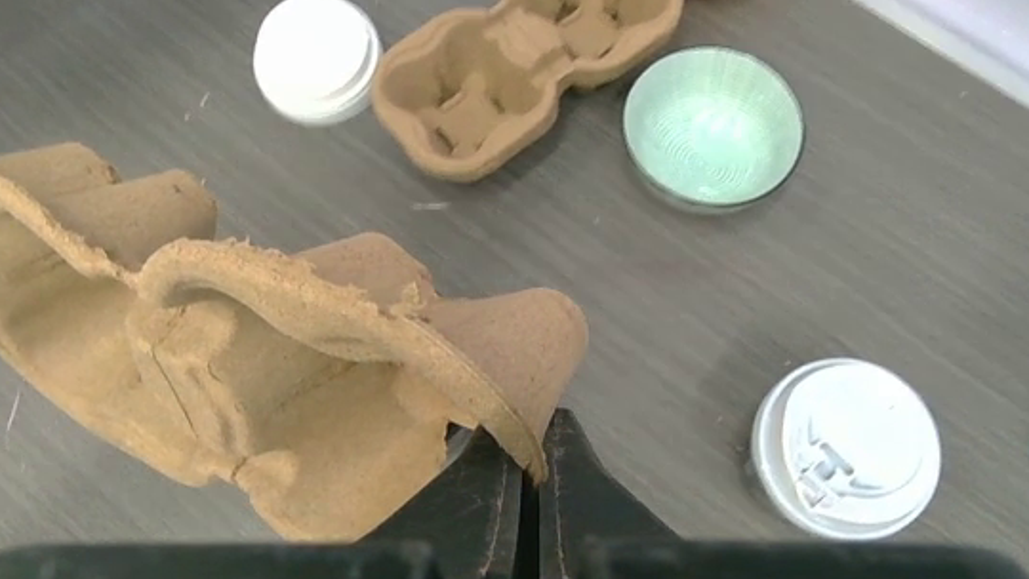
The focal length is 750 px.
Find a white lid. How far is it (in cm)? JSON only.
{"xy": [845, 448], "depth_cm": 35.8}
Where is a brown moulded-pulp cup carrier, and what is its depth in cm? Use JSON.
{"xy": [469, 88], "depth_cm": 51.0}
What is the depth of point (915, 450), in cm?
35.6
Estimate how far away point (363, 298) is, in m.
0.110
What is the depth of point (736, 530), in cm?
44.3
